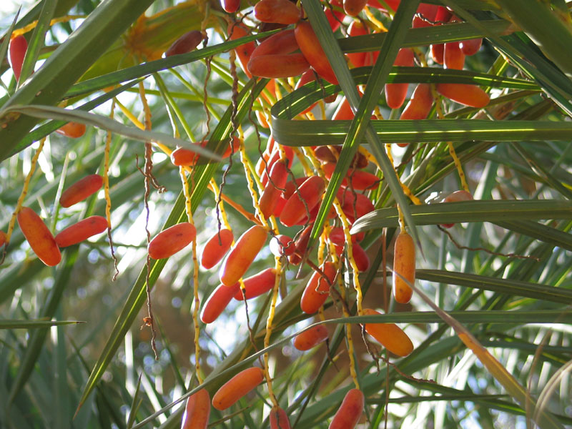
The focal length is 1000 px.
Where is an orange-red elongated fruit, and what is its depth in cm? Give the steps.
Pixel: (403, 267)
Opposite edges: (402, 303), (405, 232)
Apparent size = sqrt((405 - 402)^2 + (303 - 232)^2) = 71 px
Real size ≈ 3.1 cm
Depth = focal length * real size / apparent size = 1000 * 3.1 / 71 = 43.7 cm
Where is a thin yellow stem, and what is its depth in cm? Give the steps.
Pixel: (194, 272)
Opposite edges: (181, 167), (200, 382)
Apparent size = sqrt((200 - 181)^2 + (382 - 167)^2) = 216 px
Real size ≈ 10.4 cm
Depth = focal length * real size / apparent size = 1000 * 10.4 / 216 = 48.1 cm
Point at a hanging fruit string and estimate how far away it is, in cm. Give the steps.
Pixel: (147, 191)
Opposite edges: (141, 81), (156, 358)
Apparent size = sqrt((156 - 141)^2 + (358 - 81)^2) = 277 px
Real size ≈ 13.3 cm
Depth = focal length * real size / apparent size = 1000 * 13.3 / 277 = 48.0 cm
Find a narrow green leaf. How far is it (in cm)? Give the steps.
Pixel: (173, 219)
Opposite edges: (76, 411), (262, 79)
Apparent size = sqrt((262 - 76)^2 + (411 - 79)^2) = 381 px
Real size ≈ 19.5 cm
Depth = focal length * real size / apparent size = 1000 * 19.5 / 381 = 51.2 cm
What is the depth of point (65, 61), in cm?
39.0
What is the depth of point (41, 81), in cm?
38.6
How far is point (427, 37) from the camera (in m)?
0.452
